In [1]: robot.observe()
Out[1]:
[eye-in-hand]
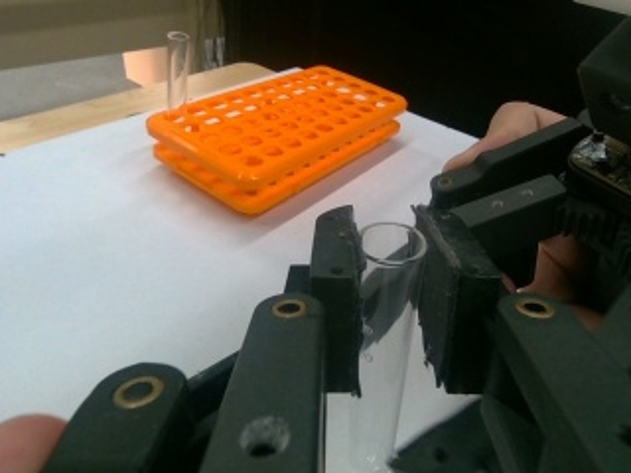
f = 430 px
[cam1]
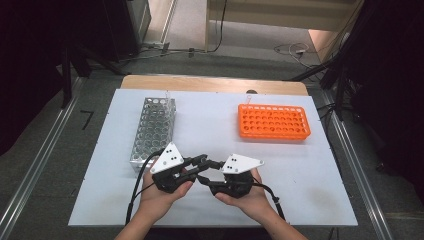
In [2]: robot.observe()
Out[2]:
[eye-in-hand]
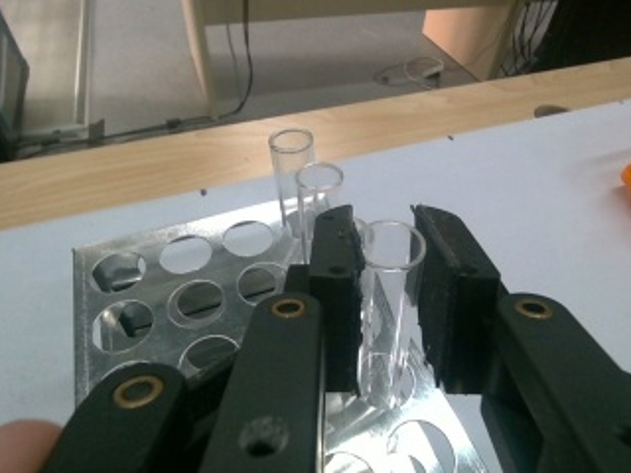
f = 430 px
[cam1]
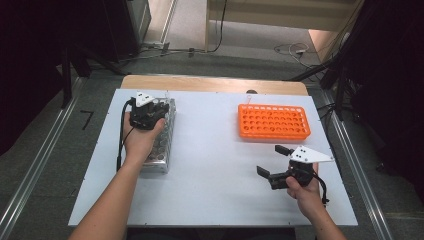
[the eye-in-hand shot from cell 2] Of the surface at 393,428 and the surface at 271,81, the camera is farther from the surface at 271,81.
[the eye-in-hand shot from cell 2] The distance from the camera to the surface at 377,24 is two hundred twenty centimetres.
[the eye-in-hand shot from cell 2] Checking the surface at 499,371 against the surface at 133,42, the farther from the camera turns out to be the surface at 133,42.
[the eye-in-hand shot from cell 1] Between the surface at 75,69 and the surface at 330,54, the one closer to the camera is the surface at 330,54.
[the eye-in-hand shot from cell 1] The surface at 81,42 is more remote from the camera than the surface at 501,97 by fifty centimetres.
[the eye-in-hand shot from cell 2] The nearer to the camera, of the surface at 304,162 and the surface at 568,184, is the surface at 304,162.
